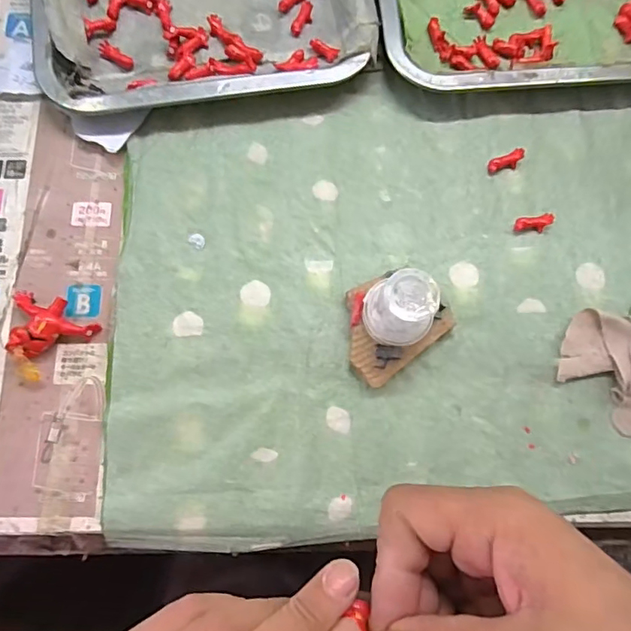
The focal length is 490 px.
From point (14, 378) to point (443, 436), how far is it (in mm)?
244

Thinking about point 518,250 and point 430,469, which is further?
point 518,250

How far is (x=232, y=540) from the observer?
264 millimetres

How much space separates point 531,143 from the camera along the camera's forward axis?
315 millimetres

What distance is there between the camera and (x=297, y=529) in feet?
0.864

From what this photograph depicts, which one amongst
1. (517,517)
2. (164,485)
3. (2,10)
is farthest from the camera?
(2,10)

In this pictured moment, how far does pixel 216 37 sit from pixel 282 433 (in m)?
0.262

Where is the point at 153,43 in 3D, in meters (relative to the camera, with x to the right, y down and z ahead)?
(-0.108, -0.181, 0.325)

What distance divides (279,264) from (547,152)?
0.188 metres

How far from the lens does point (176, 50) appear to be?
0.319 m

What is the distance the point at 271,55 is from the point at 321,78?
0.048 m

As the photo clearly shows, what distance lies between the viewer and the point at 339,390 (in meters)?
0.278

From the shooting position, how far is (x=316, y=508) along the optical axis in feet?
0.862

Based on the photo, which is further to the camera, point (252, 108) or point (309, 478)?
point (252, 108)

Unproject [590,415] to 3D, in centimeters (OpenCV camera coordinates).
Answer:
(15.7, 5.7, 27.9)

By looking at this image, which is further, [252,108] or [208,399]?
[252,108]

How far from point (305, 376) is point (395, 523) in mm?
103

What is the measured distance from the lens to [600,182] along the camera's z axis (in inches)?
12.28

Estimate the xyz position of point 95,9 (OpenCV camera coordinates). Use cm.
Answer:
(-14.8, -20.7, 33.0)

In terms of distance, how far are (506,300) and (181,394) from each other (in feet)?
0.654

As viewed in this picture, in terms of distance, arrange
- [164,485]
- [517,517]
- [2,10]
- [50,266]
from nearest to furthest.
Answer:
[517,517] < [164,485] < [50,266] < [2,10]

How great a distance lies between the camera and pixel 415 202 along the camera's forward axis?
305mm

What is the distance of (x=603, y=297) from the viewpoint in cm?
29.5
